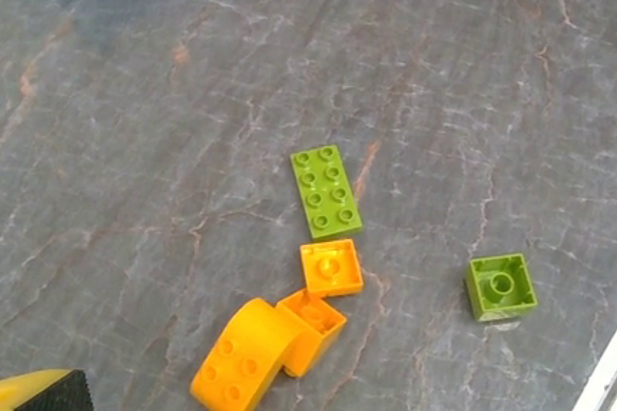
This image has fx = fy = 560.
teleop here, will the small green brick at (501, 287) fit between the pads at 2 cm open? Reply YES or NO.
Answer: NO
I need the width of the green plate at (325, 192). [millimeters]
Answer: It's about 33 mm across.
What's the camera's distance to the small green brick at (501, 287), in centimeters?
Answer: About 32.9 cm.
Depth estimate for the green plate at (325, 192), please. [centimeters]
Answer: Somewhere near 36.1 cm.
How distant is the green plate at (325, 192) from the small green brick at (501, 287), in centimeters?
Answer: approx 12.3 cm
